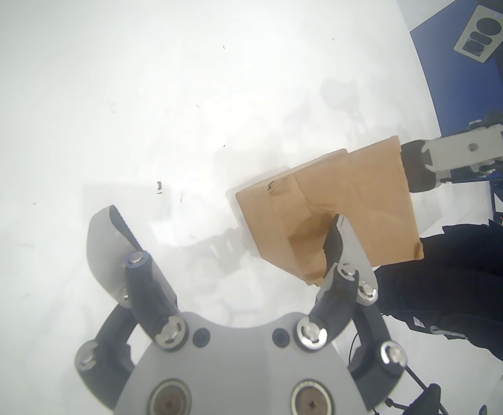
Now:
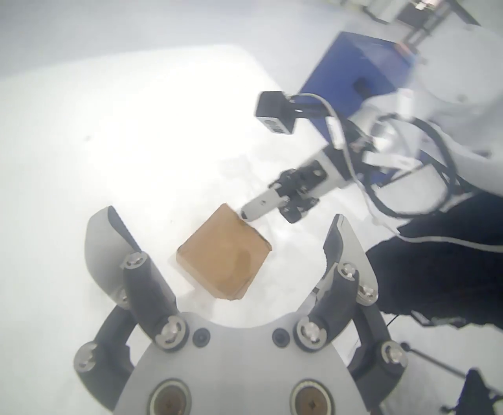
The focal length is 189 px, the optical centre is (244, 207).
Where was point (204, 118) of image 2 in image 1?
[300, 10]
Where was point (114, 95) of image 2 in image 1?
out of view
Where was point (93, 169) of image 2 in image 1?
[133, 34]
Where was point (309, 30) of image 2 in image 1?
out of view
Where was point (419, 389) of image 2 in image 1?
hidden
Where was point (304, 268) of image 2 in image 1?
hidden
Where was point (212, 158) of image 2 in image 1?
[297, 73]
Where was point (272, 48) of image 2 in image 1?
out of view
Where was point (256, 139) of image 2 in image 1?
[358, 68]
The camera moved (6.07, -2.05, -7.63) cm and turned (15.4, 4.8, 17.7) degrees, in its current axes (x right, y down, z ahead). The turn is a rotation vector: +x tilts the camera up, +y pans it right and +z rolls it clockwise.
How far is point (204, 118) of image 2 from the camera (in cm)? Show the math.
Same point in image 1: (300, 10)
Lens distortion: too large to triangulate
Depth ≈ 38.0 cm
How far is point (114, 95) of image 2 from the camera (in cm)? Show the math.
Same point in image 1: out of view, so can't triangulate
Depth ≈ 32.4 cm
